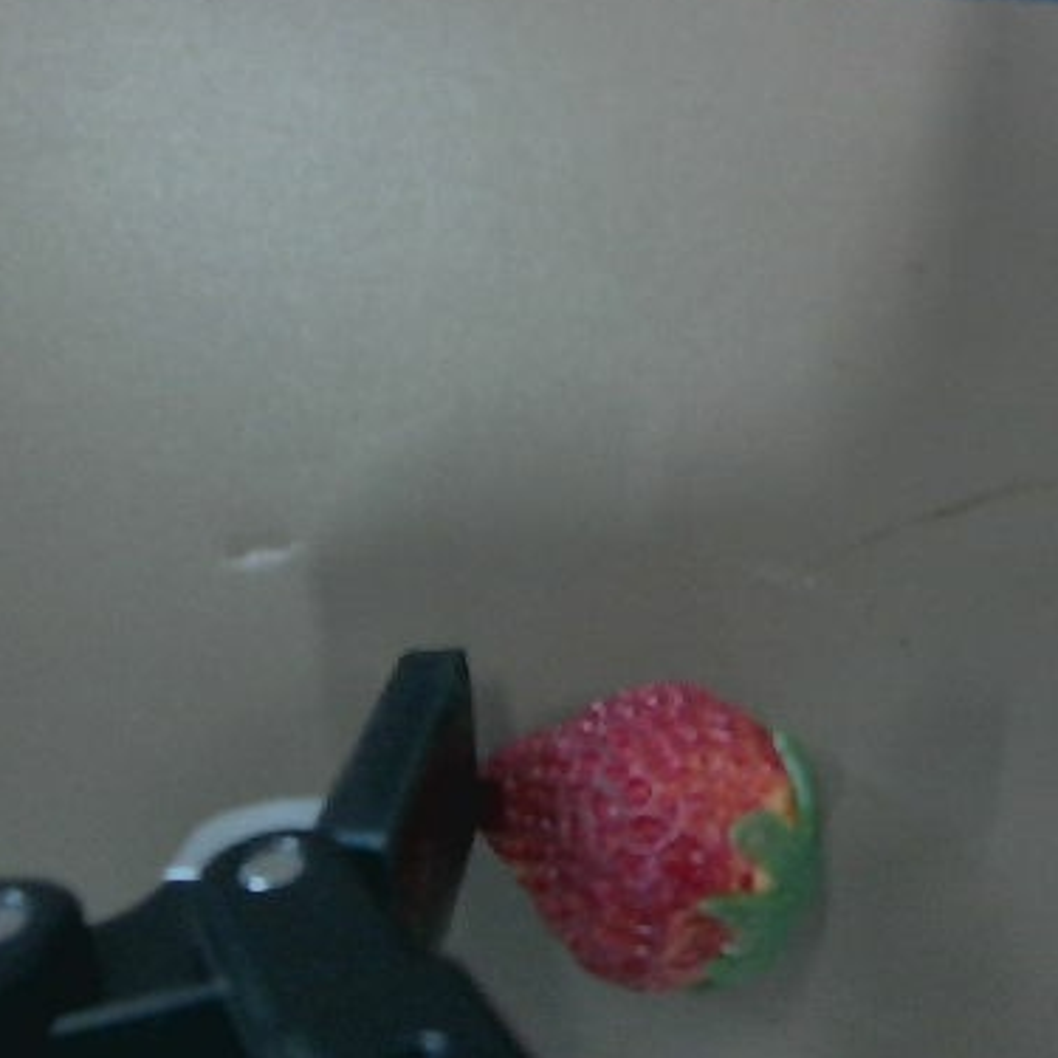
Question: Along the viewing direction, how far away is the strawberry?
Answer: around 14.2 centimetres

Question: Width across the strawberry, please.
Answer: around 3.3 centimetres

